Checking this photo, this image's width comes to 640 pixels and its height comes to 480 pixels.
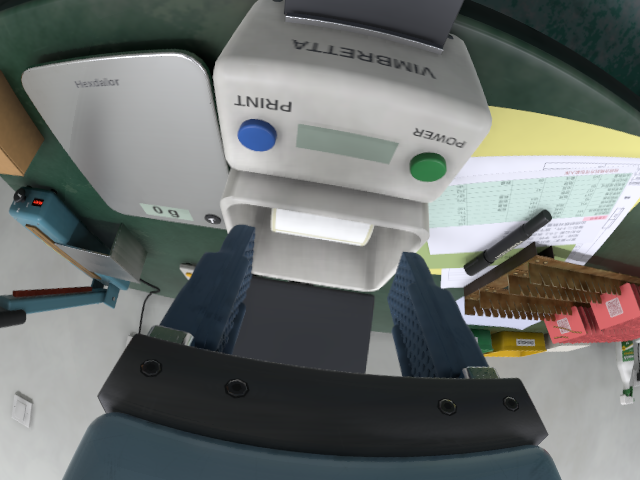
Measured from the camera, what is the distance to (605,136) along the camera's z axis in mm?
167

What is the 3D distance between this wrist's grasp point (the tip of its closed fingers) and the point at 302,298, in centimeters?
10.2

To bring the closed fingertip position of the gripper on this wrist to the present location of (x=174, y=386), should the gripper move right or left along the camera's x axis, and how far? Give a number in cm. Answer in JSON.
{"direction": "left", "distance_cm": 3.0}

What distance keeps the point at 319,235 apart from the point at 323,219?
1.6 cm

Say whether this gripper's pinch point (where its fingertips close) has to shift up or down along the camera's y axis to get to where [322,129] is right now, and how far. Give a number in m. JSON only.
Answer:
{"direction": "up", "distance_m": 0.054}

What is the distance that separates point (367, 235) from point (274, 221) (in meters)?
0.058

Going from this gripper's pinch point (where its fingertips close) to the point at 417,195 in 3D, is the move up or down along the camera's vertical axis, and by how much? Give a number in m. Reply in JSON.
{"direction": "up", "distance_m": 0.033}

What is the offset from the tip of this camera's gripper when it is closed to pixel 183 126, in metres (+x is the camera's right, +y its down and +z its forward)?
(-0.097, -0.091, 0.051)

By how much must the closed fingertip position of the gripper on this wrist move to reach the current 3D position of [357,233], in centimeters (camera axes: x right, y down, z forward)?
(2.1, -1.6, 4.6)

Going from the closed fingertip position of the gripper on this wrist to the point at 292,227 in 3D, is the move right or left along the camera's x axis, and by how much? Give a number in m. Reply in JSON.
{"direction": "left", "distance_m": 0.019}

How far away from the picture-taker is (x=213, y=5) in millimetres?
138

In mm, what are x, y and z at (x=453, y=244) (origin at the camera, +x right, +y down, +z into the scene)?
(151, 5, 348)

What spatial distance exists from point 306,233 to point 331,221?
21mm

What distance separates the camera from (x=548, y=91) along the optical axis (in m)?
0.154

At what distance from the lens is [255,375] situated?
6.0 cm

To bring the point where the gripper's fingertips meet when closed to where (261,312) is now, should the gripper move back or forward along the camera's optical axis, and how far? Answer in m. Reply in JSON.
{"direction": "forward", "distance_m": 0.089}

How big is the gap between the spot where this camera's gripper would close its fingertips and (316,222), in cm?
4.8

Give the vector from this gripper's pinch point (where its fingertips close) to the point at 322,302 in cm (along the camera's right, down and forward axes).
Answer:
(-0.1, 3.7, 9.6)

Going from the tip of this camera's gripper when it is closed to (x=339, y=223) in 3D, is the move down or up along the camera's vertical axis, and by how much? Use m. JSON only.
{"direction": "up", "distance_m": 0.022}

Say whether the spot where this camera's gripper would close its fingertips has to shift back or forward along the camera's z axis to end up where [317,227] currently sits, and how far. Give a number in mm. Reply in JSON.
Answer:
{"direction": "forward", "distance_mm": 45}
